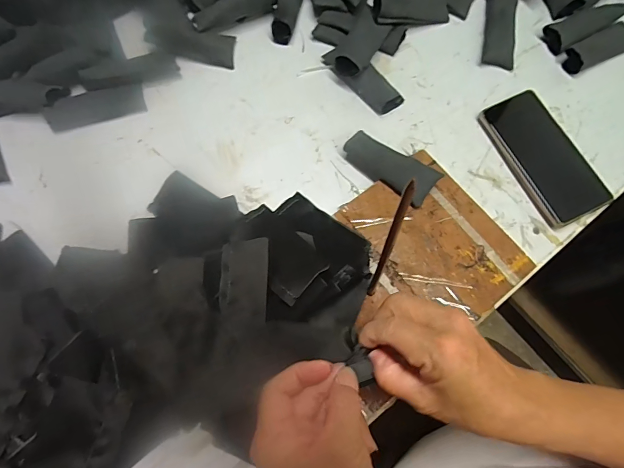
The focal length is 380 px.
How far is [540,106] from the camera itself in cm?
44.6

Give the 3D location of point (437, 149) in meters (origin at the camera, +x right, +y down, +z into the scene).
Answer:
(0.147, -0.097, 0.446)

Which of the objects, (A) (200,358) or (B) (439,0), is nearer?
(A) (200,358)

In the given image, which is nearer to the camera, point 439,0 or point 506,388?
point 506,388

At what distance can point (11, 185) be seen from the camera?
0.447 metres

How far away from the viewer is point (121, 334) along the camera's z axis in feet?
1.216

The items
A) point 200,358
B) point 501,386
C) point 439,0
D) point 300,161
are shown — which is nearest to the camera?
point 501,386

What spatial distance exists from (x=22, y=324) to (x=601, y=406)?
0.476 metres

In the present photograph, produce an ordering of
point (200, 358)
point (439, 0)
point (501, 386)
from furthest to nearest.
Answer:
point (439, 0) > point (200, 358) > point (501, 386)

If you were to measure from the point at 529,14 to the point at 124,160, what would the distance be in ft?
1.749

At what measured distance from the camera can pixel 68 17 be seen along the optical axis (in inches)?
18.97

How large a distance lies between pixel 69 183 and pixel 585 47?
0.618 meters

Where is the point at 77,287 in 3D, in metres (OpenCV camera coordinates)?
(-0.233, 0.055, 0.391)

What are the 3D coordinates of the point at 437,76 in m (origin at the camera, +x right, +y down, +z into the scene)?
(0.155, -0.191, 0.476)

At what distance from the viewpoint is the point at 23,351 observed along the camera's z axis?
350mm

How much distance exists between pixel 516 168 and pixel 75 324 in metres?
0.487

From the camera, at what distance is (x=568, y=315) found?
2.815 ft

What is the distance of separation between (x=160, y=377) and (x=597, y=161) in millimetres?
517

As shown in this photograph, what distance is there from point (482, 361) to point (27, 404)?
38.1 cm

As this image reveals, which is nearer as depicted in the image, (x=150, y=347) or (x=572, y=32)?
(x=150, y=347)

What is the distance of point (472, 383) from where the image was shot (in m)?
0.214

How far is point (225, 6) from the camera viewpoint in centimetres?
47.2

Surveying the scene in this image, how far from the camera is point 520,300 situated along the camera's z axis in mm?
952
